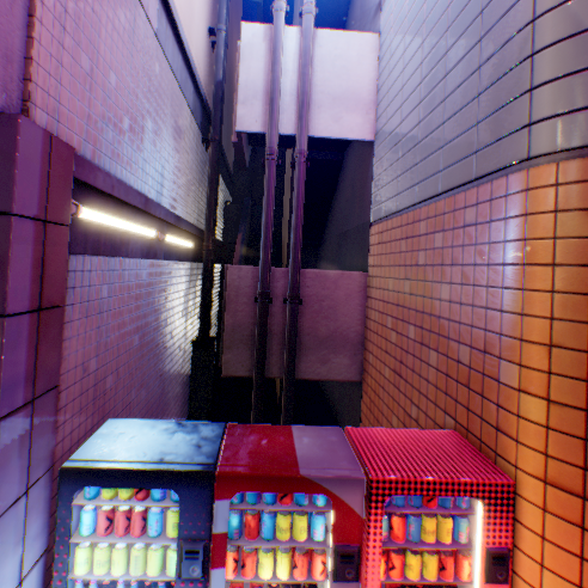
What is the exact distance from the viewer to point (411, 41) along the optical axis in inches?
211

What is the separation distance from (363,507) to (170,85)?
5.85m

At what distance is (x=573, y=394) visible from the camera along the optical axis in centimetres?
277

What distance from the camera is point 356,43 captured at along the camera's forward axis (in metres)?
7.00

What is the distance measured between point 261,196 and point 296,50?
958 cm

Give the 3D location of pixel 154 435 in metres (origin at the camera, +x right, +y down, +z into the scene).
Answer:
(-1.21, 1.21, 3.40)

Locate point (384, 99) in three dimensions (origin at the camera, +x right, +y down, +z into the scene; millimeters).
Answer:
(1615, -3501, 6613)

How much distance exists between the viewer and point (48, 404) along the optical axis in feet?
8.91

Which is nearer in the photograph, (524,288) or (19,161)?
(19,161)

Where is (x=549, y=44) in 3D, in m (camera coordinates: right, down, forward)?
(1.92, -1.89, 2.78)

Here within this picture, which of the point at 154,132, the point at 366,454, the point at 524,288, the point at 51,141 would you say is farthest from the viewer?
the point at 154,132

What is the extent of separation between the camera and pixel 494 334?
3.36 meters

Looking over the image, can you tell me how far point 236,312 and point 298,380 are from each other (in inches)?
240

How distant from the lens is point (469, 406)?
3752mm

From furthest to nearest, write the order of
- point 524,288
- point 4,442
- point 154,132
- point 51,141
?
point 154,132 > point 524,288 > point 51,141 > point 4,442

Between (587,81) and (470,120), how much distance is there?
1.22 metres

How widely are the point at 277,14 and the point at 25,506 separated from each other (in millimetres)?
7609

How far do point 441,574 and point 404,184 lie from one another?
4446mm

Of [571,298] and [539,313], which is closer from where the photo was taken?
[571,298]

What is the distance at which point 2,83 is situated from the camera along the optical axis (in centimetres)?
211

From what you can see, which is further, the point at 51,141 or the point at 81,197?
the point at 81,197

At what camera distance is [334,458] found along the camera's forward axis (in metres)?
3.23

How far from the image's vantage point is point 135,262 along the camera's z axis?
181 inches
